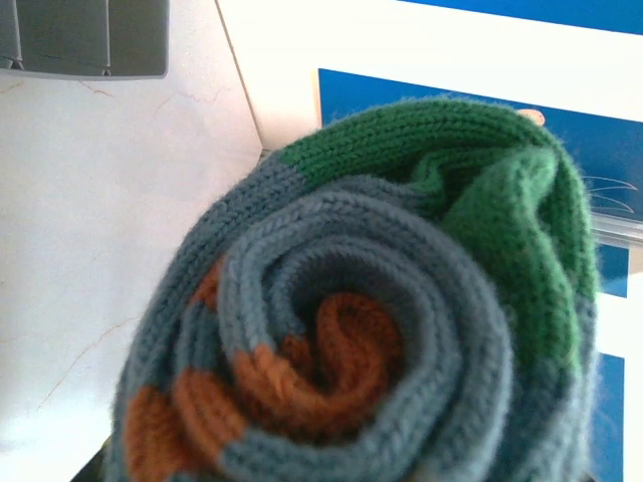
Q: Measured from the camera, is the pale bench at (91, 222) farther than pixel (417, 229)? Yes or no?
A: yes
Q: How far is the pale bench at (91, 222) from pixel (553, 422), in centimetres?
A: 39.6
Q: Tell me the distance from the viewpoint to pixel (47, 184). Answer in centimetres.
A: 30.5
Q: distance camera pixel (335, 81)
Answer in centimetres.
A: 59.4
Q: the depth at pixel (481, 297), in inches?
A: 2.3
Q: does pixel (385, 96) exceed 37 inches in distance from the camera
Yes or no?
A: no
